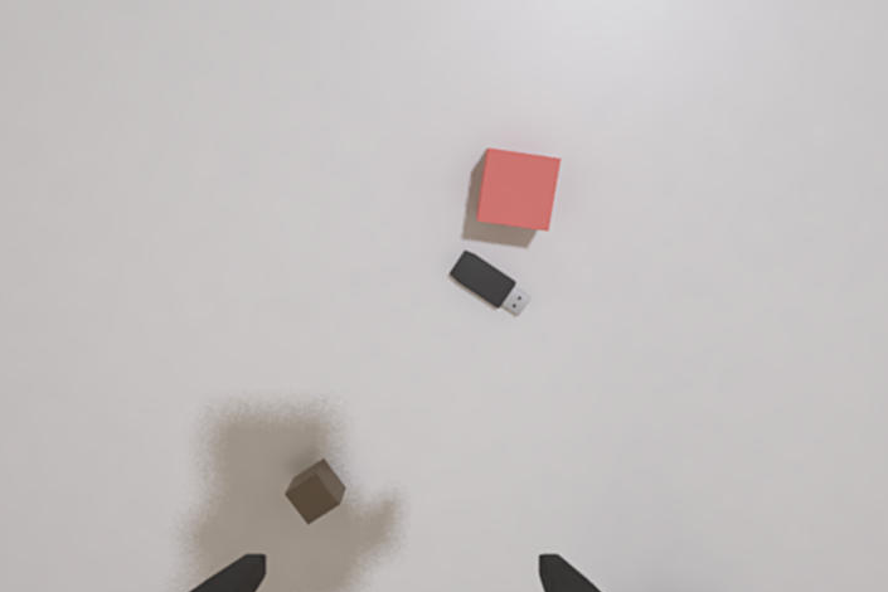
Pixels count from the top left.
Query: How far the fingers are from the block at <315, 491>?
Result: roughly 261 mm
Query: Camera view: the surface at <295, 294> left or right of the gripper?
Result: left
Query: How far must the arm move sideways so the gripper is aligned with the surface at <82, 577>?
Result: left: 220 mm
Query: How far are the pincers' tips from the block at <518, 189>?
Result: roughly 235 mm
